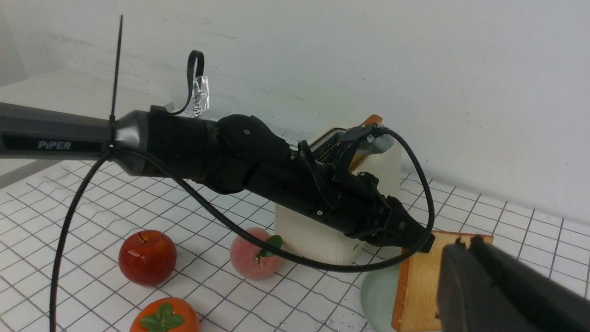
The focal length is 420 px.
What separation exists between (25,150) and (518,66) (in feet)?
2.20

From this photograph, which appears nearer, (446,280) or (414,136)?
(446,280)

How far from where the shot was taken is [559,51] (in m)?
0.62

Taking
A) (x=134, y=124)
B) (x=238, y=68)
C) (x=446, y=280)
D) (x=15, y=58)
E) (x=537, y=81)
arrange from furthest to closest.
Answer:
(x=15, y=58) → (x=238, y=68) → (x=537, y=81) → (x=134, y=124) → (x=446, y=280)

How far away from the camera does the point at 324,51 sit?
33.91 inches

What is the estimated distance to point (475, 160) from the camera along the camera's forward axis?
0.79m

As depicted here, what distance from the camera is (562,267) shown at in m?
0.64

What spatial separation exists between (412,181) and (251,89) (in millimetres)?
458

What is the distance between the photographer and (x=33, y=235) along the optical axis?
75.0cm

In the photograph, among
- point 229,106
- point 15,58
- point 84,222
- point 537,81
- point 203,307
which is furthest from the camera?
point 15,58

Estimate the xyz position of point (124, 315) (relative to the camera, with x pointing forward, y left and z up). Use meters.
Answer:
(0.590, 0.252, -0.199)

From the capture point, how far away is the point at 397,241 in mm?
452

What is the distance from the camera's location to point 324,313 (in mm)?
583

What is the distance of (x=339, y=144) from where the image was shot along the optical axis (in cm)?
51.8

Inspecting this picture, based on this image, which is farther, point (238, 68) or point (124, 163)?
point (238, 68)

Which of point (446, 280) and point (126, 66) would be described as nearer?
point (446, 280)

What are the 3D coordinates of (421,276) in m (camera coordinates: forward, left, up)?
(0.498, -0.140, -0.122)

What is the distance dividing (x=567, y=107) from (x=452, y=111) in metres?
0.18

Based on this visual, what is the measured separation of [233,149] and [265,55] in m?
0.62

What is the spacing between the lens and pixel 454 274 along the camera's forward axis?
0.309ft

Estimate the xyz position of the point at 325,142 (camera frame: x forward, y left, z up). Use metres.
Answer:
(0.588, -0.031, 0.044)

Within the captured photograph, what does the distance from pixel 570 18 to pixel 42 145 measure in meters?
0.67

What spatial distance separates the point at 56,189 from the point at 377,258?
0.68 m
